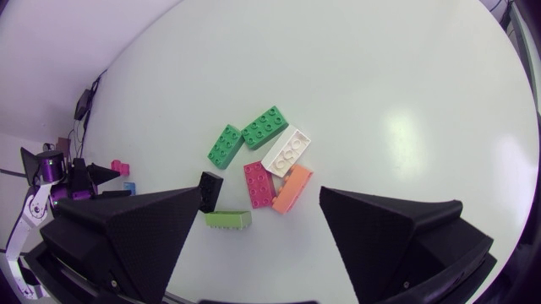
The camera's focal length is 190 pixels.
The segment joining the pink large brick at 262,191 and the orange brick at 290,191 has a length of 4 centimeters.
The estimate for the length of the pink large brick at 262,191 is 6 centimeters.
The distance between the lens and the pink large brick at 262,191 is 25 centimeters.
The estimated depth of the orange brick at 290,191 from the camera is 22 centimeters.
